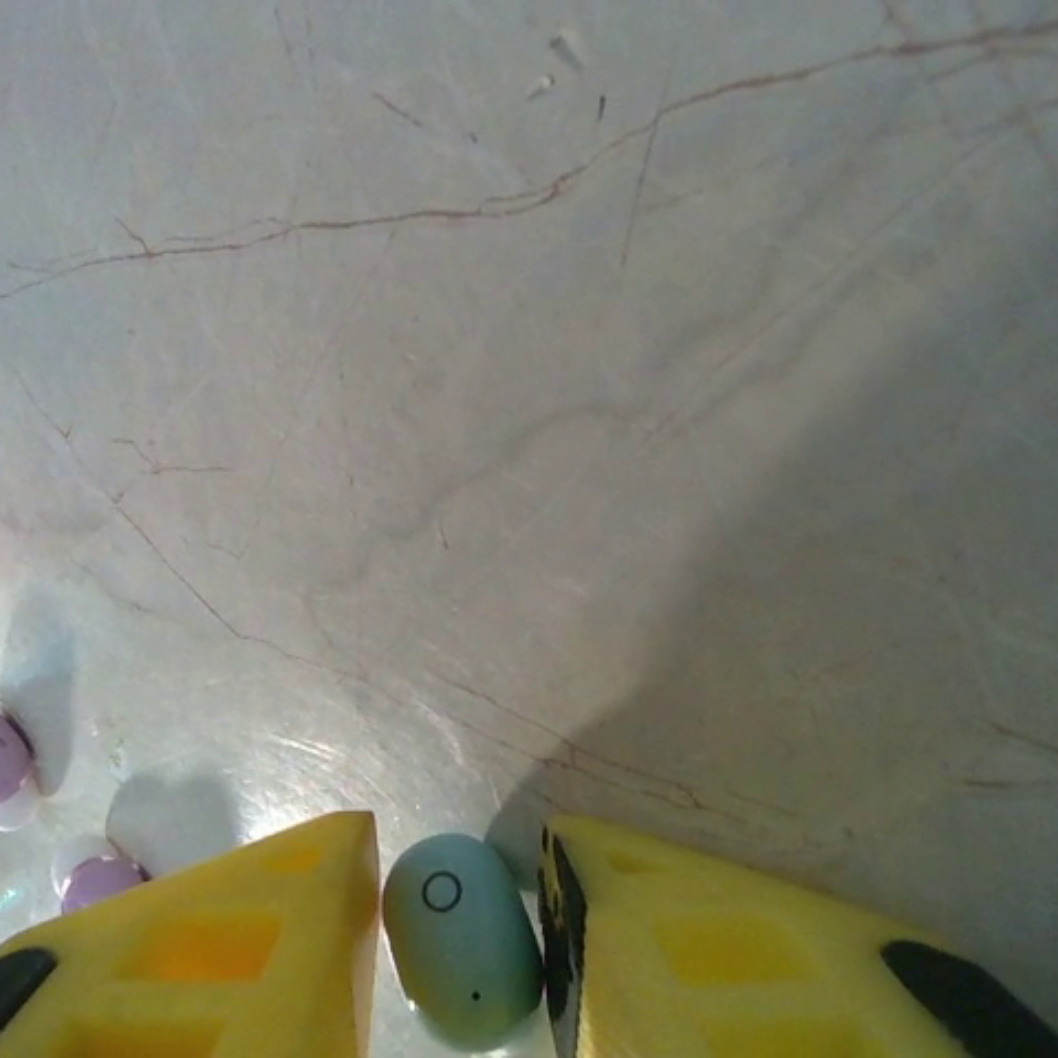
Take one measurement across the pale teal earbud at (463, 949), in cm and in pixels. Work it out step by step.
Real span ≈ 1.6 cm
Edges: (391, 960), (539, 939)
Span in pixels = √((539 - 391)² + (960 - 939)²) = 149 px
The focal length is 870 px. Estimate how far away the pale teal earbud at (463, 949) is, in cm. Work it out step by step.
Distance = focal length × real span / span in pixels = 870 × 1.6 / 149 = 9.3 cm
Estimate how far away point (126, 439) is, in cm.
12.4
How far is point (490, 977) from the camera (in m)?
0.086
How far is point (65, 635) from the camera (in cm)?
15.5
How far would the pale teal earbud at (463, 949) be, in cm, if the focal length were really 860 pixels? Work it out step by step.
Distance = focal length × real span / span in pixels = 860 × 1.6 / 149 = 9.2 cm
